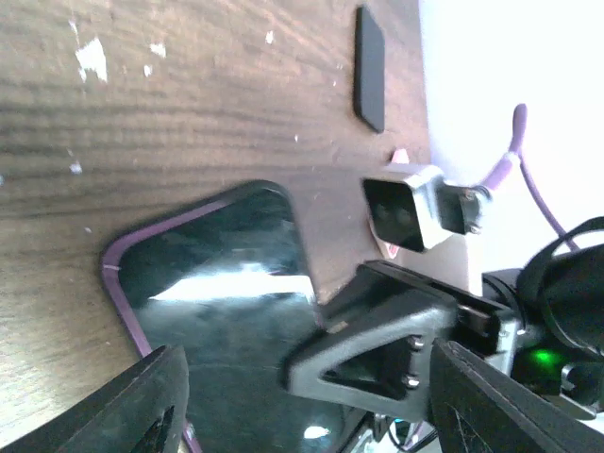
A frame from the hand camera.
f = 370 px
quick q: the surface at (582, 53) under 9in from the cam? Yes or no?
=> no
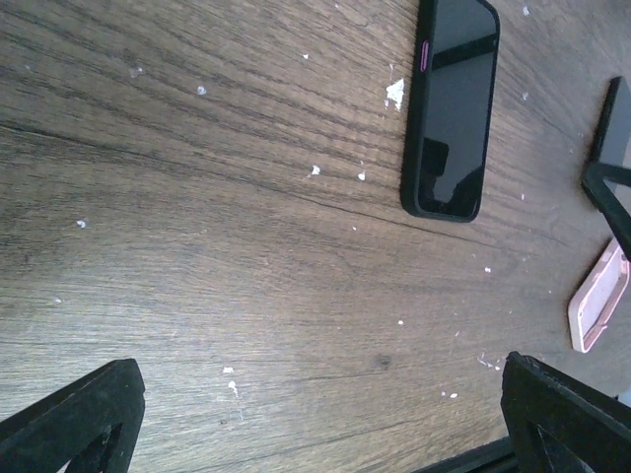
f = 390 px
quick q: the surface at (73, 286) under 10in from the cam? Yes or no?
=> yes
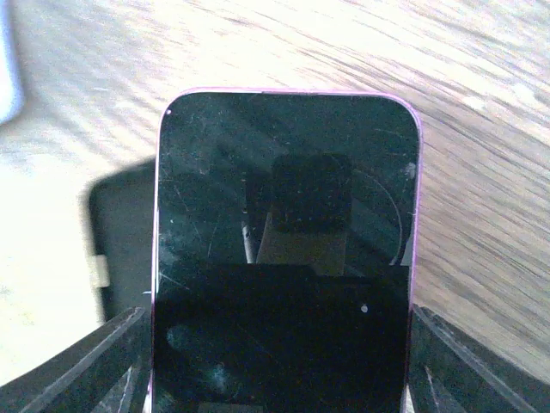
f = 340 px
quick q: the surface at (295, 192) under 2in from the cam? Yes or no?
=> no
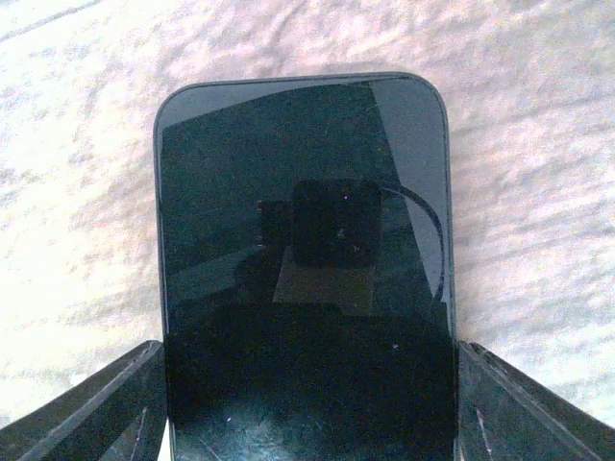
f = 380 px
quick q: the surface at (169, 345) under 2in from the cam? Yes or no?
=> no
